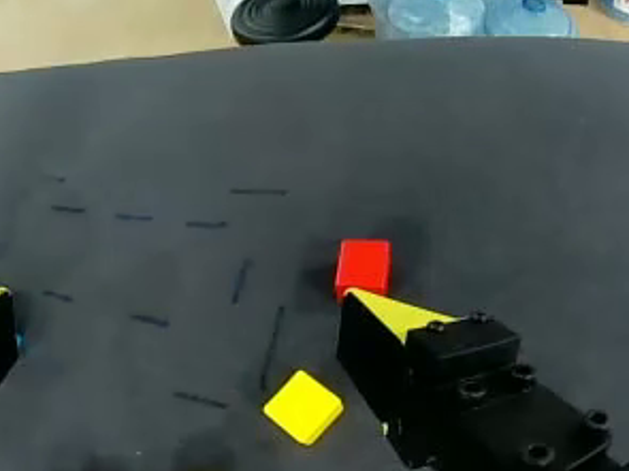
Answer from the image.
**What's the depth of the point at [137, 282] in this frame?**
about 31.8 cm

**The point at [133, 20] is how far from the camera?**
about 193.5 cm

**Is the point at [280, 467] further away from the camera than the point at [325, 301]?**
no

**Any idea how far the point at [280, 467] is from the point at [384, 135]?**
about 25.1 cm

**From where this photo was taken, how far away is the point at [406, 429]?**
about 8.6 cm

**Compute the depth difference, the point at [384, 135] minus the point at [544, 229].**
about 6.2 cm

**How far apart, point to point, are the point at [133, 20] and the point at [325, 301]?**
about 217.7 cm

